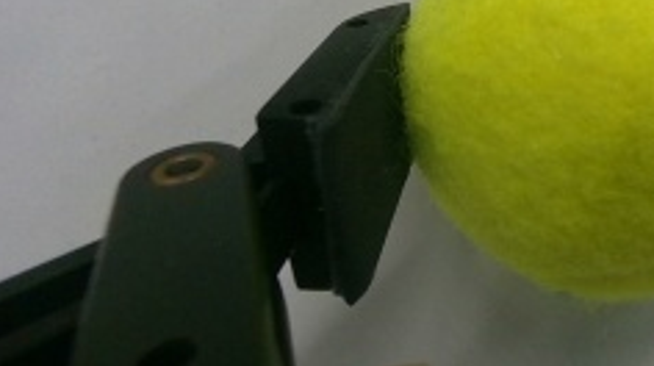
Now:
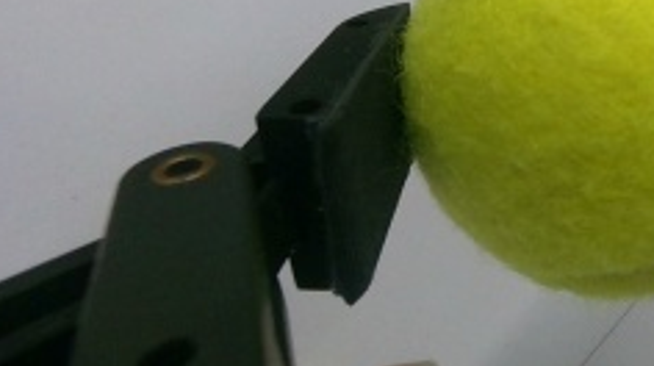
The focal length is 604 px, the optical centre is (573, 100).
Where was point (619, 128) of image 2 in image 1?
moved
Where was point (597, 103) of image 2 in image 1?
moved
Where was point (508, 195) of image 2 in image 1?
moved
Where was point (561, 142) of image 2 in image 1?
moved
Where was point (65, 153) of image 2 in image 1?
out of view
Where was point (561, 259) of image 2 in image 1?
moved
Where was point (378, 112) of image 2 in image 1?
on the gripper
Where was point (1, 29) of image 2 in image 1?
out of view
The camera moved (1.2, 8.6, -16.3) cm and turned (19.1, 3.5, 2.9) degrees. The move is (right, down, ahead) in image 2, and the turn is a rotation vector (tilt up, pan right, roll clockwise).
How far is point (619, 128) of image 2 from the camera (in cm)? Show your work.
Same point in image 1: it moved, so can't triangulate
Depth ≈ 7.9 cm
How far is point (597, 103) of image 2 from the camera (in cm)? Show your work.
Same point in image 1: it moved, so can't triangulate
Depth ≈ 7.9 cm
